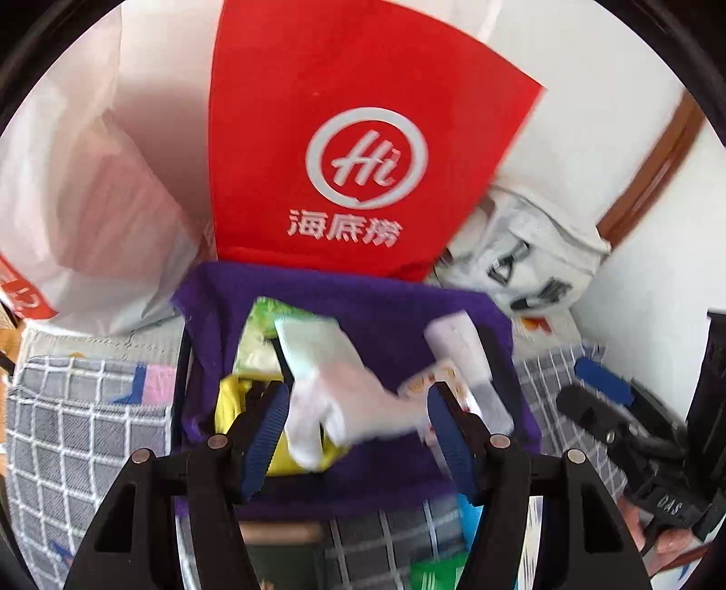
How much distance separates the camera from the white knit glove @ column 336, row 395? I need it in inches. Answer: About 7 in.
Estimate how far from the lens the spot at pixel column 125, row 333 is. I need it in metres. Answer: About 0.20 m.
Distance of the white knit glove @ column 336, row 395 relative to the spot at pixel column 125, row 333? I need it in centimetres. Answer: About 21 cm.
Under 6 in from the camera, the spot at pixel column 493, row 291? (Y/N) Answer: N.
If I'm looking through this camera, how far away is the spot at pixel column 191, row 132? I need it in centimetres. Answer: About 20 cm.
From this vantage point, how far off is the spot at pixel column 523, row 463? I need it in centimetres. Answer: About 6 cm.
